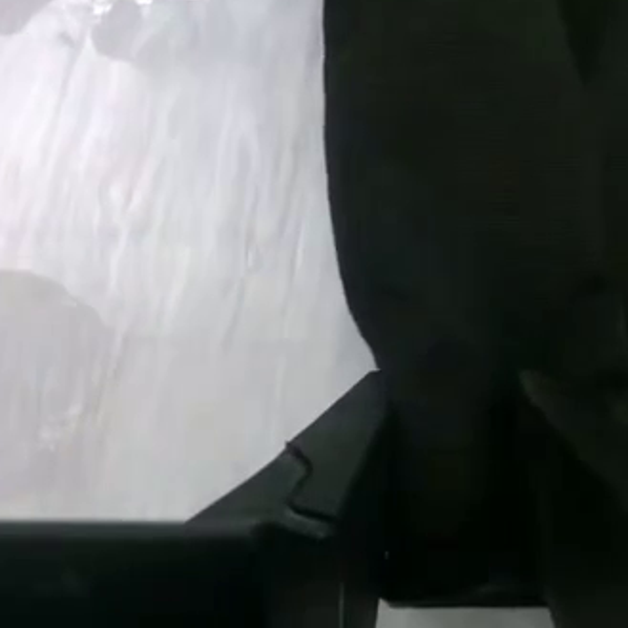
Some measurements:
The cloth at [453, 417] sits 7 mm from the gripper's fingertips.
